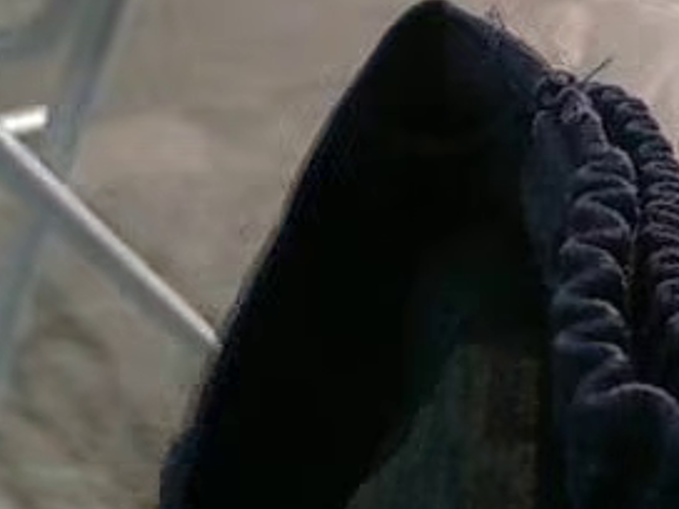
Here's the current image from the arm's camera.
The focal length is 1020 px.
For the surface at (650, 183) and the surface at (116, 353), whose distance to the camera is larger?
The surface at (116, 353)

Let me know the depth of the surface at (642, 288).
About 7.0 cm

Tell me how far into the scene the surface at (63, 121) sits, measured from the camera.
About 65.8 cm

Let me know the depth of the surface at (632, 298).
About 6.9 cm

